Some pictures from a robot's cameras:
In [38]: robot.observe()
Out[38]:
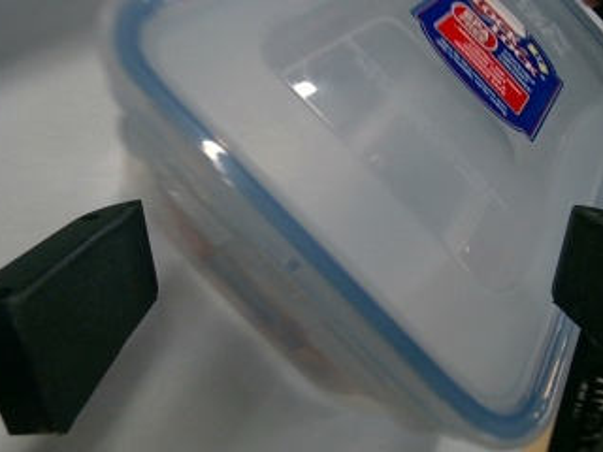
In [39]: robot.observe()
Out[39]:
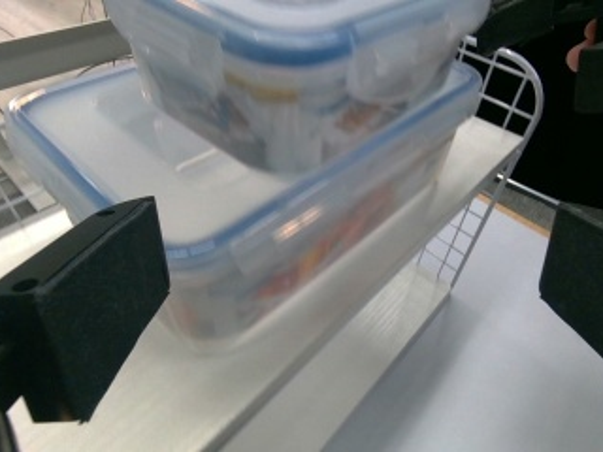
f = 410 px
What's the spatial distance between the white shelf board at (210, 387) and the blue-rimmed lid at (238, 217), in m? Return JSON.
{"estimate_m": 0.07}

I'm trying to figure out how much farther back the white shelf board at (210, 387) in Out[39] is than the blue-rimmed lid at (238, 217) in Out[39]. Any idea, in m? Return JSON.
{"estimate_m": 0.02}

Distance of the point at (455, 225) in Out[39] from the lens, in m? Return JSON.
{"estimate_m": 0.50}

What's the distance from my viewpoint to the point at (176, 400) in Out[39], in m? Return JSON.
{"estimate_m": 0.15}

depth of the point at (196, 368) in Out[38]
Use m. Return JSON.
{"estimate_m": 0.12}

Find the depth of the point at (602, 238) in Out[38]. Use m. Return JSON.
{"estimate_m": 0.08}

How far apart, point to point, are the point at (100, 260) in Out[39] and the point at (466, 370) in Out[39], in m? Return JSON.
{"estimate_m": 0.38}

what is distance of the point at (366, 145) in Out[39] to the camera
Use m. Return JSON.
{"estimate_m": 0.15}

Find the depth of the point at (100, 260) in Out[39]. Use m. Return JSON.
{"estimate_m": 0.07}

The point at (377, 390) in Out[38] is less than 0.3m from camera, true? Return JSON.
{"estimate": true}

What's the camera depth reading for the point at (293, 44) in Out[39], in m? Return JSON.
{"estimate_m": 0.10}

